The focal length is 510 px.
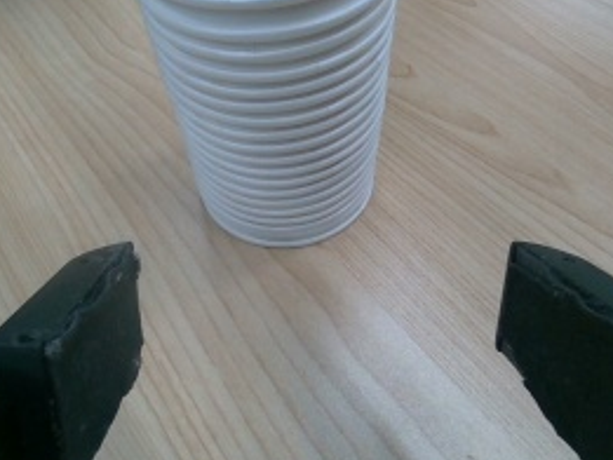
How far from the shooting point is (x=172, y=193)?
214mm

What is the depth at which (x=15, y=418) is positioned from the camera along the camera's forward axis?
6.3 cm

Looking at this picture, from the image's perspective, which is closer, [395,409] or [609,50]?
[395,409]

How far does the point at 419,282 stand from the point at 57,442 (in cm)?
14.4

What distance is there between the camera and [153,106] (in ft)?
0.80

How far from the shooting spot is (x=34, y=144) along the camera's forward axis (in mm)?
233

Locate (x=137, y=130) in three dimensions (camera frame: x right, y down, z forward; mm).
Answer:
(-79, -46, 235)

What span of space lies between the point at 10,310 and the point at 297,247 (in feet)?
0.37

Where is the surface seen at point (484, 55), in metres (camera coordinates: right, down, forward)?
(0.086, -0.085, 0.255)

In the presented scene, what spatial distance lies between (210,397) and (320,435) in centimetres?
3.8

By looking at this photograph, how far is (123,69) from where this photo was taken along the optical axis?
260 mm

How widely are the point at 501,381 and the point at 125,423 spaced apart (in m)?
0.12

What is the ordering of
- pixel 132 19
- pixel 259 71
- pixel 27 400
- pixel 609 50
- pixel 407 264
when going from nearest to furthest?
pixel 27 400
pixel 259 71
pixel 407 264
pixel 609 50
pixel 132 19

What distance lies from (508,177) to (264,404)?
0.13 metres

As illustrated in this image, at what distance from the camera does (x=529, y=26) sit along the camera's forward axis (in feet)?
0.87

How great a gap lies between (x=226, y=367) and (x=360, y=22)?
0.12 metres

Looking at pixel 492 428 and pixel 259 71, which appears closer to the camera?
pixel 259 71

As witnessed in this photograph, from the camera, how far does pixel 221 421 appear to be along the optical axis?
16.2cm

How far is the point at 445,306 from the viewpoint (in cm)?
18.3

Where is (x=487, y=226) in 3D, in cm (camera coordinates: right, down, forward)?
(6.9, -0.1, 20.0)

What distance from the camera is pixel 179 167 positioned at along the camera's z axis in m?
0.22

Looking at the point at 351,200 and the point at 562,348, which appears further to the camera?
the point at 351,200

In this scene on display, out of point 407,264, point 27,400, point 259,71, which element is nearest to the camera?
point 27,400
